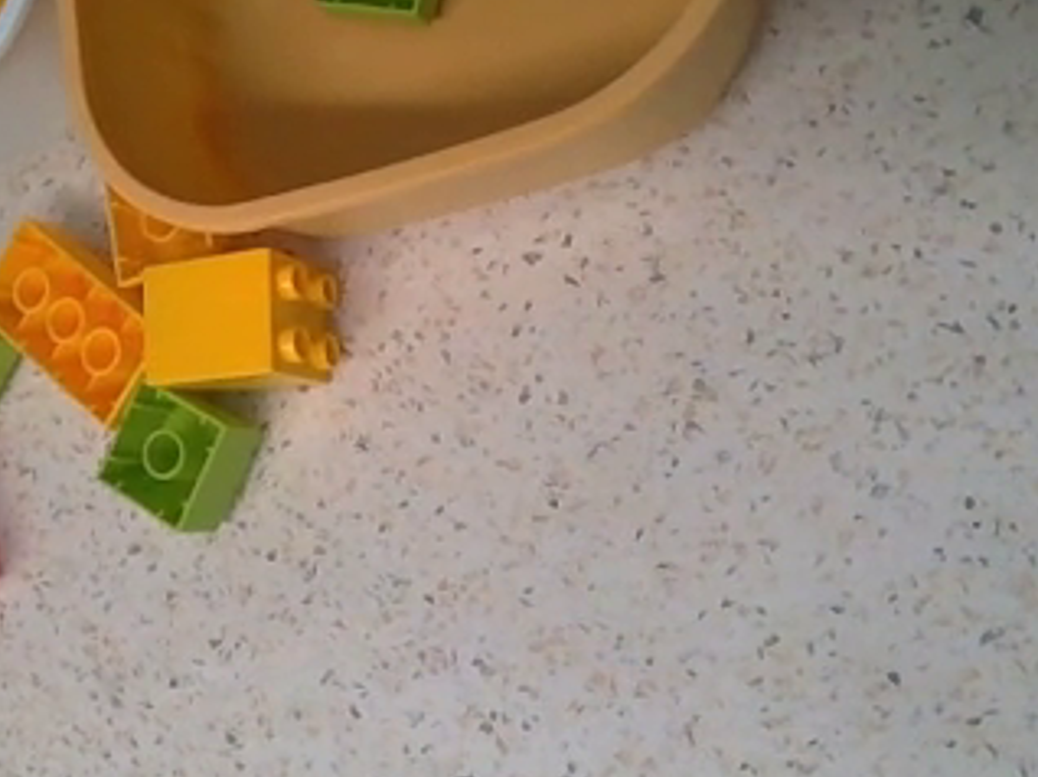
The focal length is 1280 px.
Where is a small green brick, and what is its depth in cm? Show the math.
Position in the image: (184, 452)
Edges: (118, 435), (239, 485)
Apparent span = sqrt((239 - 118)^2 + (485 - 435)^2) = 131 px
True span: about 3.6 cm
Distance from the camera = focal length * true span / apparent span = 1280 * 3.6 / 131 = 35.2 cm
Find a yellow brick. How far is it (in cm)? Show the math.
Position in the image: (236, 321)
Edges: (148, 318), (331, 318)
Apparent span = 331 - 148 = 183 px
True span: about 4.7 cm
Distance from the camera = focal length * true span / apparent span = 1280 * 4.7 / 183 = 32.9 cm
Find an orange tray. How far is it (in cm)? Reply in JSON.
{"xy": [243, 109], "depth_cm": 35.0}
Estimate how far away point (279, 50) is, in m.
0.35
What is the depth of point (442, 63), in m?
0.33
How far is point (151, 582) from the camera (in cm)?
36.5
